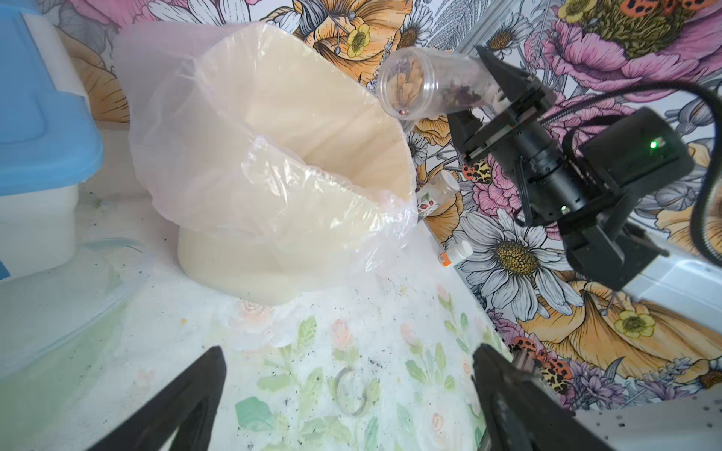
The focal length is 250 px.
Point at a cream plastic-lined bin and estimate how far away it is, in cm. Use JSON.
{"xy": [272, 157], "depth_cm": 17.1}
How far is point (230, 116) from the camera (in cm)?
16.3
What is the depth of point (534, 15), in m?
0.63
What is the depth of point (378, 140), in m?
0.35
